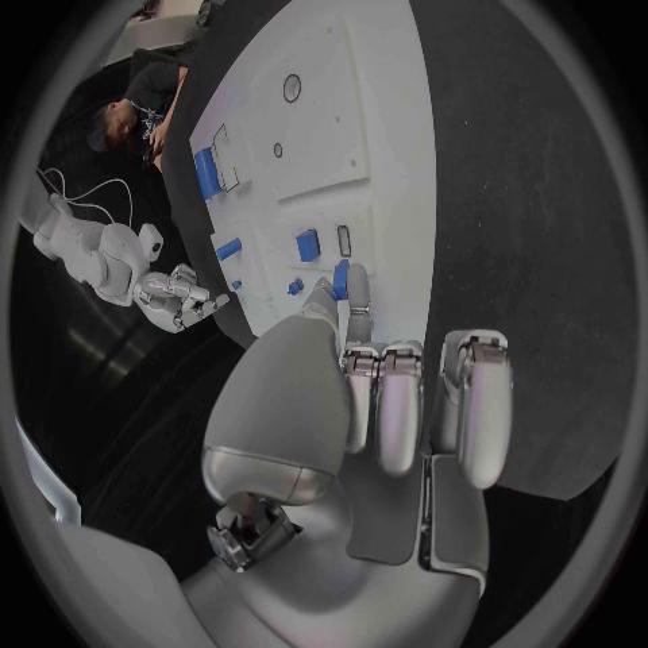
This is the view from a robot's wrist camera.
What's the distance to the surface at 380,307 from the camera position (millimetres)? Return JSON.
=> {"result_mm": 177}
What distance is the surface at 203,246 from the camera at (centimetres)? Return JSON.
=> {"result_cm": 42.2}
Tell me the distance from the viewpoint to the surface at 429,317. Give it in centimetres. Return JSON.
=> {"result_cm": 15.1}
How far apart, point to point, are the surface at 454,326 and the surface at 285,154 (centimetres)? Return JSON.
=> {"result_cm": 20.3}
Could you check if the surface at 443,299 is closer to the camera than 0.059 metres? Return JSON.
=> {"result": false}
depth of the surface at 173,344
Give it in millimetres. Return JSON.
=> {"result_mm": 936}
